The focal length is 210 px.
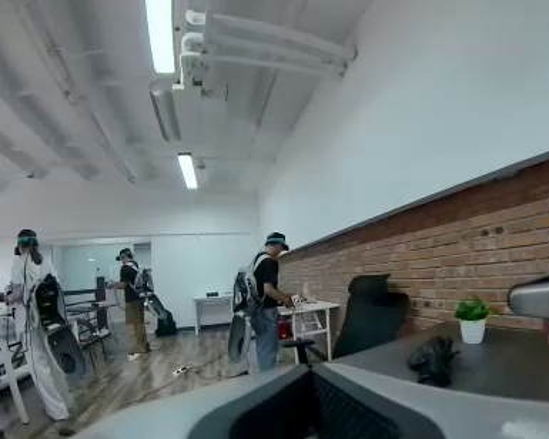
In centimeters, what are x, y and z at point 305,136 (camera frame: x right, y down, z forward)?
(30.3, -85.1, 213.4)

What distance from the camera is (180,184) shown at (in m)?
4.307

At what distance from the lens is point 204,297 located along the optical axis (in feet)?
13.169

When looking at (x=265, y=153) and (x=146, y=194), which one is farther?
(x=146, y=194)

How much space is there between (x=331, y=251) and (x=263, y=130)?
1.890 meters

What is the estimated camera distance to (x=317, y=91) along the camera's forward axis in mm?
1887

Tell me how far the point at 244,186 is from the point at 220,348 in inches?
118.50

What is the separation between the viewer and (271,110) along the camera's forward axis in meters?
2.535

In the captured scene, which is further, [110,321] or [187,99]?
[110,321]

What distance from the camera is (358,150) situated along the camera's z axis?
1359mm

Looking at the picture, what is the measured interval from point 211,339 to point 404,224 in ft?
11.661

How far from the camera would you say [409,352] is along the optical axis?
0.568m

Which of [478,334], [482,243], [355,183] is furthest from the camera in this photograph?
[355,183]

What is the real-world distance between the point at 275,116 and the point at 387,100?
1765 millimetres

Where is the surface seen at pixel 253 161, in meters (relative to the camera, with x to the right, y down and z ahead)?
(-0.356, -0.952, 3.558)

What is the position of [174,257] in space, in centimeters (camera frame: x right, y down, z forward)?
(-198.4, 70.3, 407.9)

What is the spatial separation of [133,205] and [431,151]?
4.744 meters

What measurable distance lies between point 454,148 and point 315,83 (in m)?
1.783

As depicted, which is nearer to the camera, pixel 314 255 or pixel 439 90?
pixel 439 90

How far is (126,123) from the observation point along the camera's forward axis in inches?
102.23

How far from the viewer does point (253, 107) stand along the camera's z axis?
2.504 m

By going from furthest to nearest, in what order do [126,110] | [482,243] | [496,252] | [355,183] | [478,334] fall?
1. [126,110]
2. [355,183]
3. [482,243]
4. [496,252]
5. [478,334]

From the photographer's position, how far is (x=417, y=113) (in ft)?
2.952
